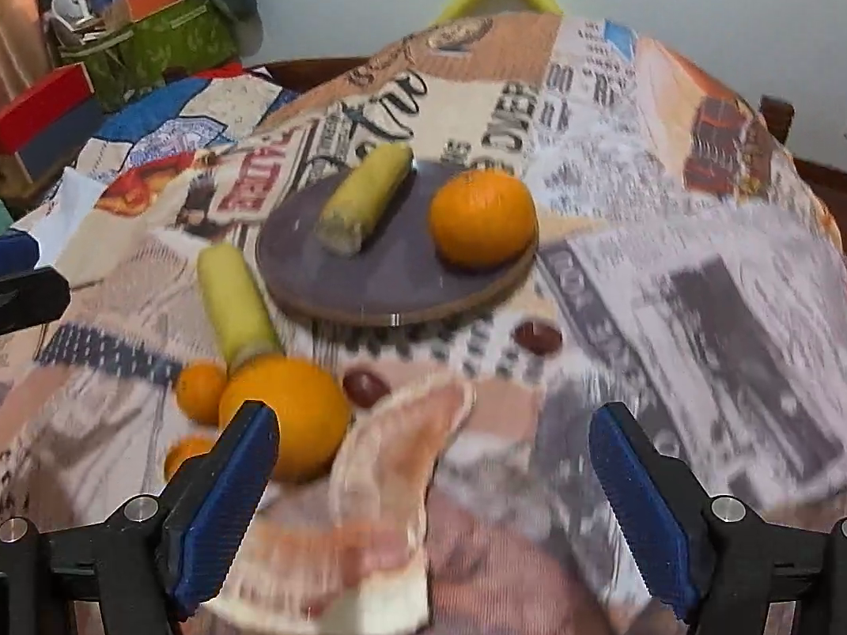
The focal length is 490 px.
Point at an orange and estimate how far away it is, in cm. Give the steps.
Location: (483, 218)
Edges: (430, 234), (534, 203)
Apparent span = sqrt((534 - 430)**2 + (234 - 203)**2) = 109 px
Actual span ~ 6.7 cm
Distance = focal length * actual span / apparent span = 490 * 6.7 / 109 = 30.1 cm
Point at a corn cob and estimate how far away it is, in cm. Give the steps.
Location: (364, 210)
Edges: (342, 181), (387, 209)
Apparent span = sqrt((387 - 342)**2 + (209 - 181)**2) = 53 px
Actual span ~ 3.9 cm
Distance = focal length * actual span / apparent span = 490 * 3.9 / 53 = 36.1 cm
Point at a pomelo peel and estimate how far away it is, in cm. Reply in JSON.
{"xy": [383, 523], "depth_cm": 18.6}
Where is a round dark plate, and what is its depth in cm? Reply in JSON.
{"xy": [398, 270], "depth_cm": 32.6}
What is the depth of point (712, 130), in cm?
48.5
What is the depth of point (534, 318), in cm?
27.2
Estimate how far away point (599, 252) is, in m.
0.319
